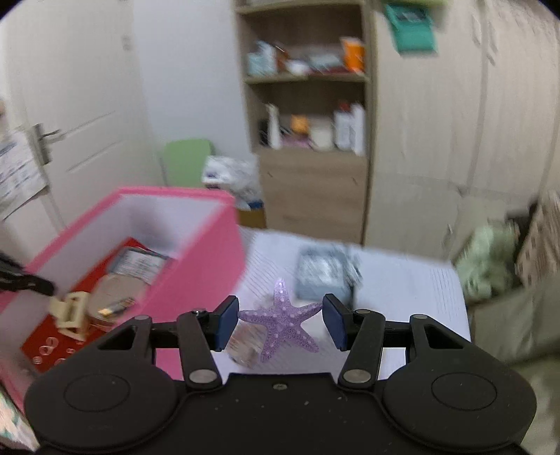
The purple starfish near [281, 316] has a depth from the camera of 14.1 cm.
Relative to the camera, point [158, 243] is deeper than the pink box near [203, 265] by 13.7 cm.
The straight-line distance between the grey packet near [323, 271] and the purple starfish near [281, 316] is 18.6 cm.
The camera depth at the grey packet near [323, 271] is 32.0 cm.
In camera coordinates, point [318, 83] has a depth of 104.8 cm.
By my estimate, point [478, 270] is 80.7 cm from the camera.
The camera is separated from point [263, 254] by 37.7 cm.
